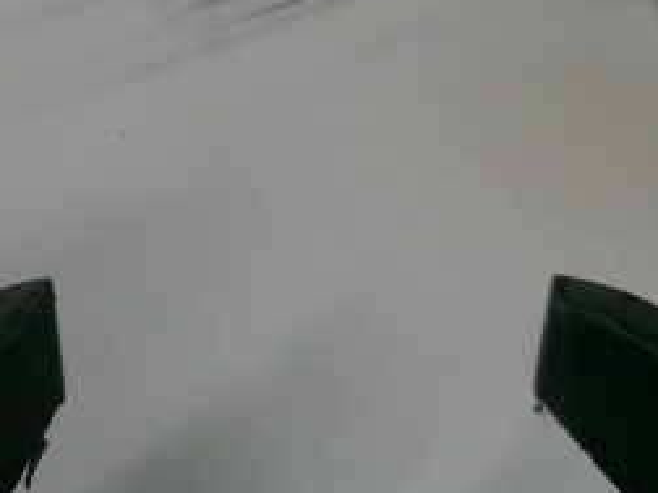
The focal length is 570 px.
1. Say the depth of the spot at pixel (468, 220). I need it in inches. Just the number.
8.4
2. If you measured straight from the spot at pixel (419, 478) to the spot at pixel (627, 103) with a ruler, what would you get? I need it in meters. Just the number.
0.220
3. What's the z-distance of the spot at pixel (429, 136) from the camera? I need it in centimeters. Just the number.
24.2
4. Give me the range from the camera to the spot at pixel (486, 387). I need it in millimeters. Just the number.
168
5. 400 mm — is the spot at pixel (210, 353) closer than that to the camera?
Yes
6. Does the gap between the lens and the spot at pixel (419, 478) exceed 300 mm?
No
